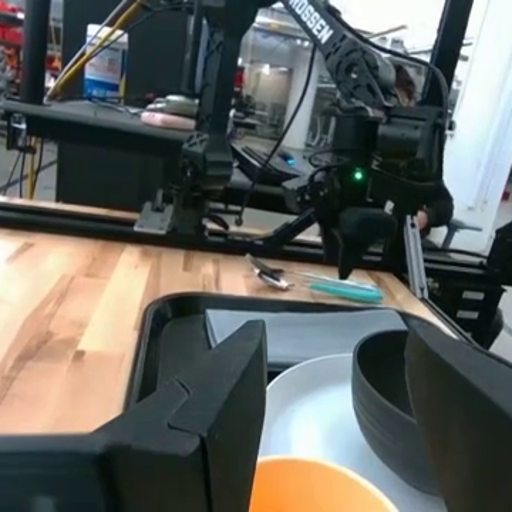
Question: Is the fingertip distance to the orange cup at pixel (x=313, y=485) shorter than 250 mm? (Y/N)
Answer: Y.

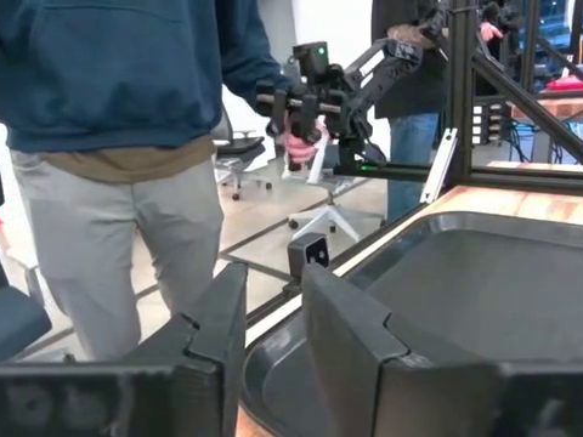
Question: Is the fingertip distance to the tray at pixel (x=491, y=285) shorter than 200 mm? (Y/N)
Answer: N.

